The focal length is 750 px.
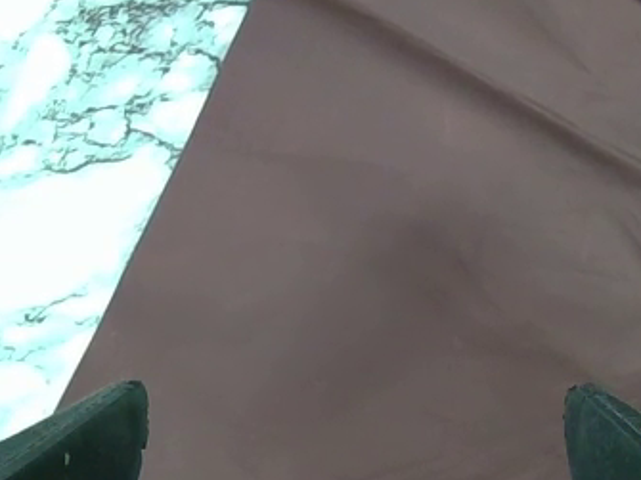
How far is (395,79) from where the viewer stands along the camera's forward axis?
35.1cm

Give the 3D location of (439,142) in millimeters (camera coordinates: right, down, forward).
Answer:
(55, -45, 349)

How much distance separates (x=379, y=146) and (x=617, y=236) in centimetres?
12.0

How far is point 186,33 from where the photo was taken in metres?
0.36

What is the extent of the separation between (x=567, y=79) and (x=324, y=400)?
18.9 centimetres

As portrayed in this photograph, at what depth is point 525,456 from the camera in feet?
1.14

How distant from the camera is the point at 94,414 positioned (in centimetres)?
12.7

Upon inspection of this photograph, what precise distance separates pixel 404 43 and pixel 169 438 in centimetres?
21.3

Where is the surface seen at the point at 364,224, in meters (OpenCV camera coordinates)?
(0.021, -0.007, 0.350)

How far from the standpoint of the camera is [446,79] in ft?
1.15

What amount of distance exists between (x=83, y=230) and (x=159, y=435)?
10.1cm

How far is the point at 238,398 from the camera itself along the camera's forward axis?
350 mm

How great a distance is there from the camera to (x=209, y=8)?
1.167ft

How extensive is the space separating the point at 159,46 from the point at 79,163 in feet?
0.21

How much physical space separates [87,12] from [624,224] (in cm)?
26.7

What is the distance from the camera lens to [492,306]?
13.70 inches

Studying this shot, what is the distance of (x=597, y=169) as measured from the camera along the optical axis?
0.35m

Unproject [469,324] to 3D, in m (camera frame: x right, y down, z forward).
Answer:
(0.071, 0.040, 0.348)
